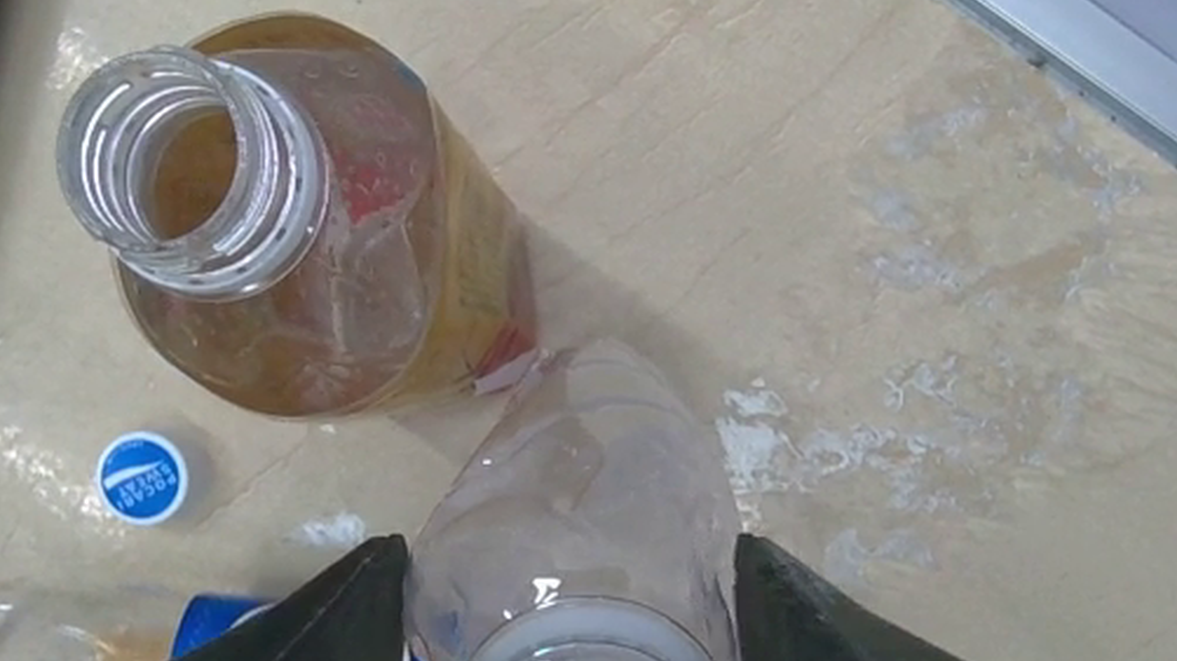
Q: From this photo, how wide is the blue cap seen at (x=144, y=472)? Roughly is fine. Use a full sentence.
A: The blue cap seen at (x=144, y=472) is approximately 3 cm in width.
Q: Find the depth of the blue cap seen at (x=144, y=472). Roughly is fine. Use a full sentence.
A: From where the picture was taken, the blue cap seen at (x=144, y=472) is about 28 cm away.
